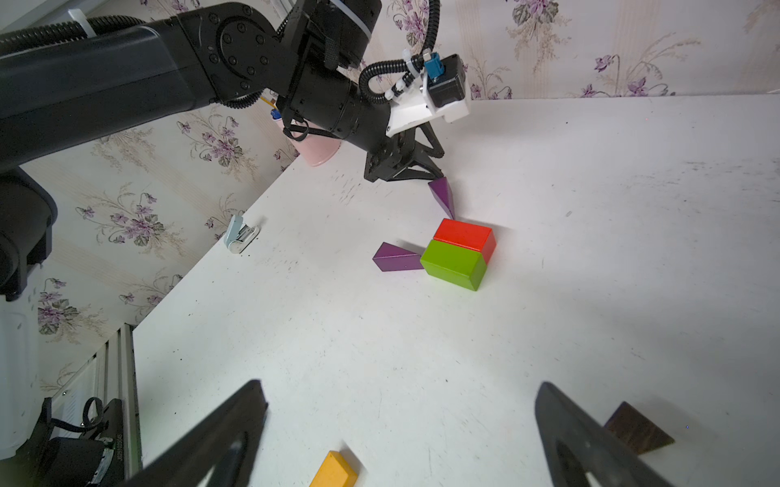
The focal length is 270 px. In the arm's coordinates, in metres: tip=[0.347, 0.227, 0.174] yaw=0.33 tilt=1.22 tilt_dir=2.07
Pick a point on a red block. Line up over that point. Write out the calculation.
Red block: pixel (475, 237)
Where the gripper would land: (486, 453)
Error right in the picture ≈ 0.030 m (measured parallel to the ground, though from here the point appears left of the landing spot)
Error up in the picture ≈ 0.169 m
Picture right, in the arm's axes = (cos(yaw), sin(yaw)) = (cos(0.33), sin(0.33)) = (0.946, 0.324)
Picture up, in the arm's axes = (-sin(yaw), cos(yaw)) = (-0.324, 0.946)
Move = error right × picture right + error up × picture up = 0.030 × (0.946, 0.324) + 0.169 × (-0.324, 0.946) = (-0.026, 0.170) m
Target = tip + move = (0.347, 0.227) + (-0.026, 0.170) = (0.321, 0.397) m
Distance to move = √((-0.026)² + 0.170²) = 0.172 m
Lined up already (within 0.02 m)? 0.172 ≥ 0.02, so no
